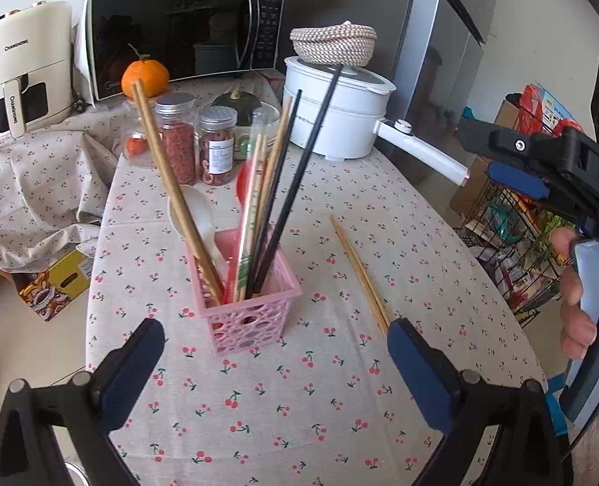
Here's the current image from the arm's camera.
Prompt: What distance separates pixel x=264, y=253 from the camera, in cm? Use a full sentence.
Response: The image puts pixel x=264, y=253 at a depth of 22.5 centimetres.

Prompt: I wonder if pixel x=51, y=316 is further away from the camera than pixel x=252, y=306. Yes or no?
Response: yes

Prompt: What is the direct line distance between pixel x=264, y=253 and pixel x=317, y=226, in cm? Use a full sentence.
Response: The distance of pixel x=264, y=253 from pixel x=317, y=226 is about 18.0 centimetres.

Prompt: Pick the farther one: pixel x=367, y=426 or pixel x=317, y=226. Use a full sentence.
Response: Between pixel x=317, y=226 and pixel x=367, y=426, the one that lies farther from the camera is pixel x=317, y=226.

